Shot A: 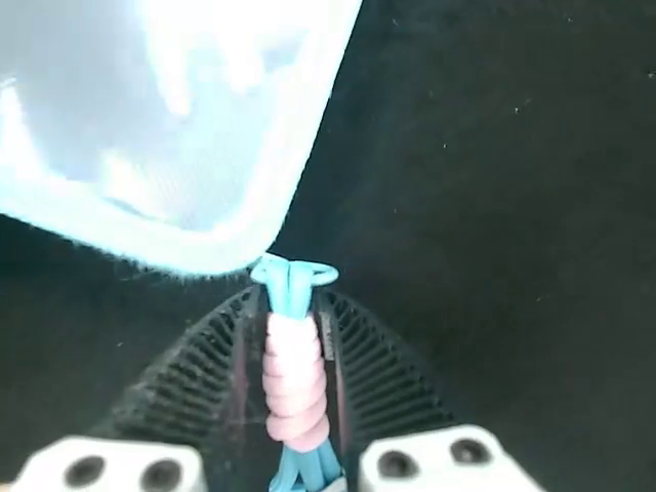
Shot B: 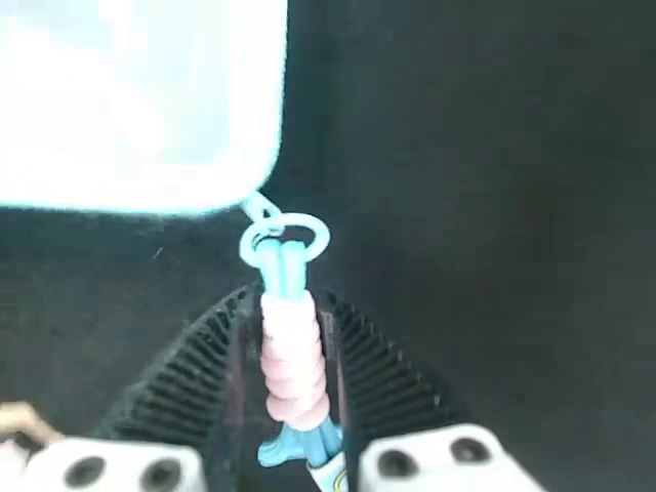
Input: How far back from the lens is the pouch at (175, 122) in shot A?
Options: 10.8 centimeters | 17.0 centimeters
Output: 17.0 centimeters
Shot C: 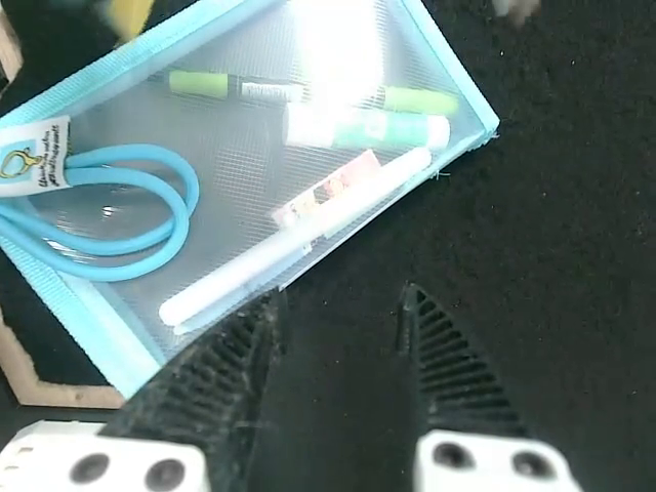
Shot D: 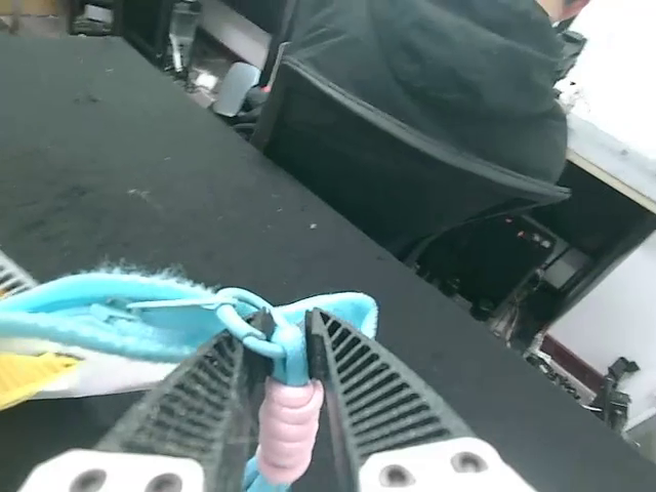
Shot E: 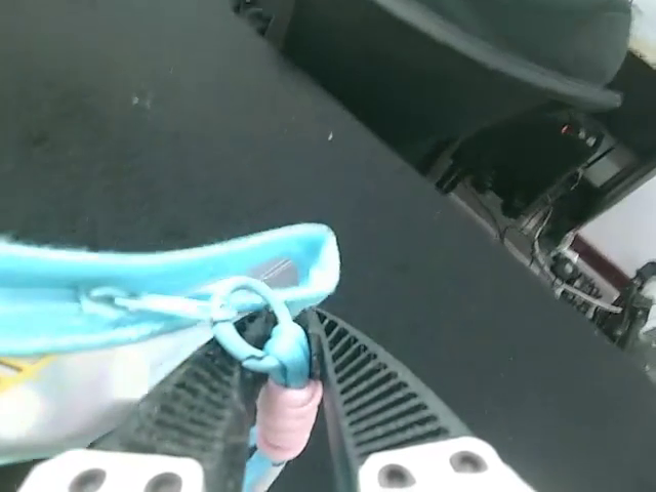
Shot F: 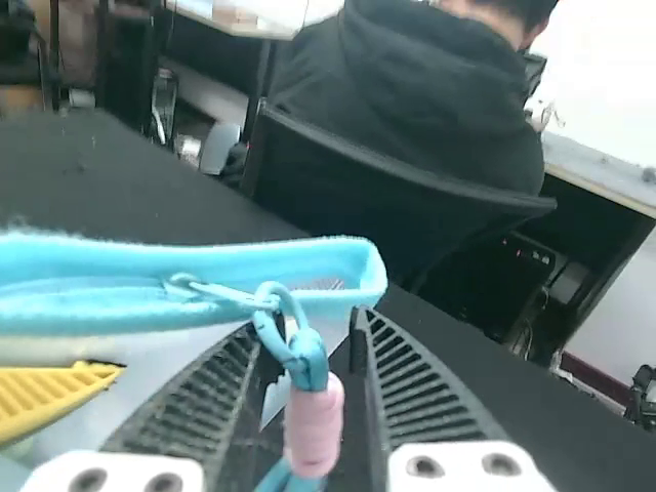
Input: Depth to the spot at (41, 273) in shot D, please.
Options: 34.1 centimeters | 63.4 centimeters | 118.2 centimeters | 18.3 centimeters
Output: 34.1 centimeters
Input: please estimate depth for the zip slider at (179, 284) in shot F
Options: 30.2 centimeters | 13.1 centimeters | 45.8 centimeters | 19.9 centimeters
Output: 13.1 centimeters
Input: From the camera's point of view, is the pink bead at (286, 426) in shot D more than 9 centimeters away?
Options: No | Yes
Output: Yes
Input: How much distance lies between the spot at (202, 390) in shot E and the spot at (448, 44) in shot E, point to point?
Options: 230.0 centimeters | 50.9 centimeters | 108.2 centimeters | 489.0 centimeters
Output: 50.9 centimeters
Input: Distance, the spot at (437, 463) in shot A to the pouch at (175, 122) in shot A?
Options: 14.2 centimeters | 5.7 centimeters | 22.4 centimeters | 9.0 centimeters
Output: 14.2 centimeters
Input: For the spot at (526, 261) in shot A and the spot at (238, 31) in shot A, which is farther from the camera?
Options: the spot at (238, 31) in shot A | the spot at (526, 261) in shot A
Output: the spot at (526, 261) in shot A
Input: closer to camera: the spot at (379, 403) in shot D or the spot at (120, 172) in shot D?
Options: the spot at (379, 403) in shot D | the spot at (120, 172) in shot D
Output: the spot at (379, 403) in shot D
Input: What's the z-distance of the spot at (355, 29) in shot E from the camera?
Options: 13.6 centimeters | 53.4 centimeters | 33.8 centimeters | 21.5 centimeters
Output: 53.4 centimeters
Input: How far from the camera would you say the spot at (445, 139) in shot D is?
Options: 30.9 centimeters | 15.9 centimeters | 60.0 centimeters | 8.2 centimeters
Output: 60.0 centimeters
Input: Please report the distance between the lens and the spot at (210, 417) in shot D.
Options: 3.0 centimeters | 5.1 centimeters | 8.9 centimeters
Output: 8.9 centimeters
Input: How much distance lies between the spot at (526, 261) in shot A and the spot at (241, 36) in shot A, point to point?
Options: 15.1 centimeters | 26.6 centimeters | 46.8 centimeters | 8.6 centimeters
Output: 15.1 centimeters
